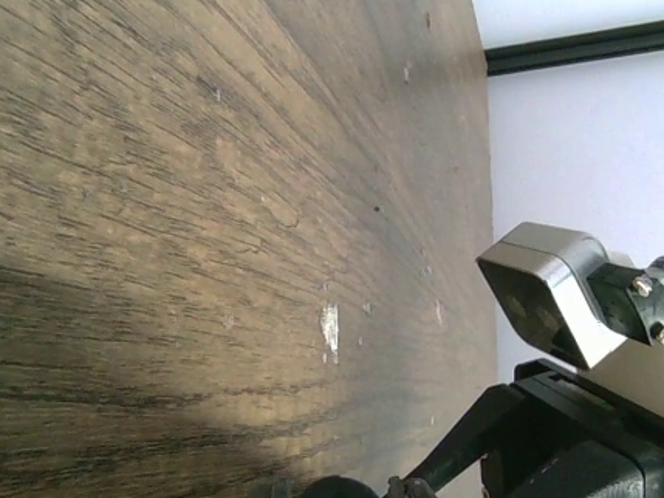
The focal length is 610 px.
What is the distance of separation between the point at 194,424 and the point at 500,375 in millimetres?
718

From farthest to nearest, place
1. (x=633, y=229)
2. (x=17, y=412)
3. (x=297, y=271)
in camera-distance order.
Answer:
(x=633, y=229) > (x=297, y=271) > (x=17, y=412)

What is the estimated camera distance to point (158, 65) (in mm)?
117

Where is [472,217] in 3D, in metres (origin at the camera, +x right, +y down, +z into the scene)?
(0.139, -0.030, 0.602)

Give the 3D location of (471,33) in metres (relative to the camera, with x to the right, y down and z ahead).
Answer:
(0.154, -0.237, 0.687)

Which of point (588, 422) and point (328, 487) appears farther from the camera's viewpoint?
point (588, 422)

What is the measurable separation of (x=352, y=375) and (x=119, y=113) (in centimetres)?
13.5

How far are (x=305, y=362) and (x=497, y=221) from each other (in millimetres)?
718

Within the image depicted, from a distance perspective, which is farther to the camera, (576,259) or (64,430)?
(576,259)

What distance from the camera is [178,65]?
0.124 meters

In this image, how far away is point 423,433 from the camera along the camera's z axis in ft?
1.059

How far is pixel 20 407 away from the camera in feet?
0.260

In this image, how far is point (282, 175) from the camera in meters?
0.169

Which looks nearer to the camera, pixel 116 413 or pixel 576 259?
pixel 116 413

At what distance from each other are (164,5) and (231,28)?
2.8 centimetres

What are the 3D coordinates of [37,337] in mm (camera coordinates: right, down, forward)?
(-41, 12, 83)

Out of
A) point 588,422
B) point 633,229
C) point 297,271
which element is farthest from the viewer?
point 633,229

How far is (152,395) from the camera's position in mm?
106

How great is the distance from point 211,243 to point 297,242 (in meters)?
0.048

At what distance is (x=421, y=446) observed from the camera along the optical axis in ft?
1.037

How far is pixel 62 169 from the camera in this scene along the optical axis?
9.1 centimetres

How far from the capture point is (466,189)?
56.1cm

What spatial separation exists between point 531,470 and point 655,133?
735 millimetres
